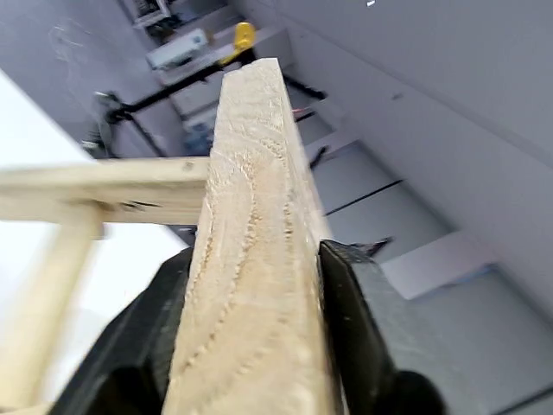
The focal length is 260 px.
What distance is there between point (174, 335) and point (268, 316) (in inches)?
0.85

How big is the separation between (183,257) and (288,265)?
0.100 feet

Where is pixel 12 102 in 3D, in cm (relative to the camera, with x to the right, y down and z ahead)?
(-35.3, -16.6, 34.4)

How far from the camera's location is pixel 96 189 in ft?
0.477

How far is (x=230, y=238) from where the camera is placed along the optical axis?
71 millimetres

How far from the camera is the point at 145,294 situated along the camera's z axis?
6.3 centimetres

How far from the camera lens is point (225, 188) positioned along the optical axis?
84mm

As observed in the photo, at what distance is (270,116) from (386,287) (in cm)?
8.1

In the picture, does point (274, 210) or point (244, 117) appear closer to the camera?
point (274, 210)

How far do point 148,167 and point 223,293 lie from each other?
0.340ft

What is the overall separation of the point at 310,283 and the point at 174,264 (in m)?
0.037

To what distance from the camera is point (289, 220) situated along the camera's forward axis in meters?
0.072

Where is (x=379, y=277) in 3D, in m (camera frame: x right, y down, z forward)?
(0.026, 0.013, 0.065)

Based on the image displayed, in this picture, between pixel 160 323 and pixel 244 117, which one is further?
pixel 244 117

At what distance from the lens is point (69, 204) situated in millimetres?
158

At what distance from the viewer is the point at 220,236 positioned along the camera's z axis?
0.072 metres

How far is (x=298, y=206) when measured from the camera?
2.99 inches

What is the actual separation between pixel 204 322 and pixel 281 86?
0.109m

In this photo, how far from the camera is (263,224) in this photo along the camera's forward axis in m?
0.073

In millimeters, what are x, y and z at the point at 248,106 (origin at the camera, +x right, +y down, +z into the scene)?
(-12, -53, 115)

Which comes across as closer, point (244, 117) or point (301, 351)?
point (301, 351)
